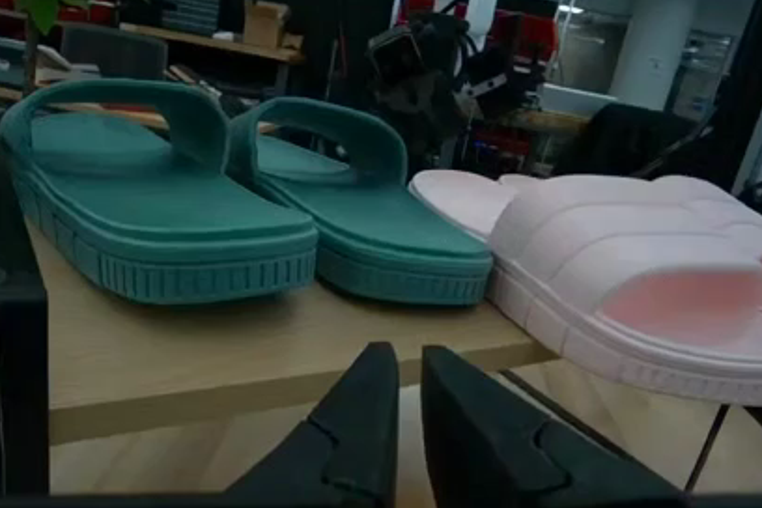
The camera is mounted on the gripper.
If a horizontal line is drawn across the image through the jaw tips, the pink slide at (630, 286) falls above it.
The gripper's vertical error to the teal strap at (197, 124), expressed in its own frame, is 20 millimetres up.
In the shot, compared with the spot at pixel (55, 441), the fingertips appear higher.
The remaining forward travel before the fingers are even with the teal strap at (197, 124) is 229 millimetres.
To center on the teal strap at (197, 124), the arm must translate left.
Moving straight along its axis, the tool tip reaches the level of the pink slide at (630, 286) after 108 millimetres.
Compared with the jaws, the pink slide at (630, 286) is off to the right.
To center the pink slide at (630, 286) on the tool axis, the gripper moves 90 millimetres right and 24 millimetres down.
